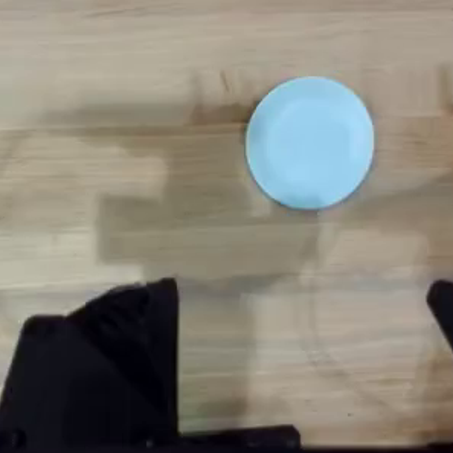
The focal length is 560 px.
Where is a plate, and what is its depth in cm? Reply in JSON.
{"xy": [310, 127], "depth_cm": 49.0}
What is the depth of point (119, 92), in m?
0.48
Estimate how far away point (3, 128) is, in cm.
47.8
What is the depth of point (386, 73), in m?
0.49
